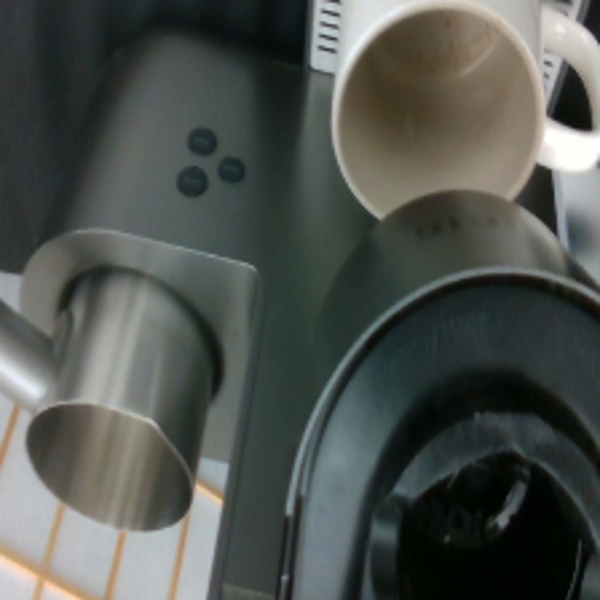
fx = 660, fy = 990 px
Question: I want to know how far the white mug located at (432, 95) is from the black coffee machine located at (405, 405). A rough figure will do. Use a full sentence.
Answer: The estimated distance from the black coffee machine located at (405, 405) to the white mug located at (432, 95) is 236 mm.

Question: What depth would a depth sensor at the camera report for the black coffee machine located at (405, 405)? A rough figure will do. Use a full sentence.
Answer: The picture puts the black coffee machine located at (405, 405) at a depth of 164 mm.

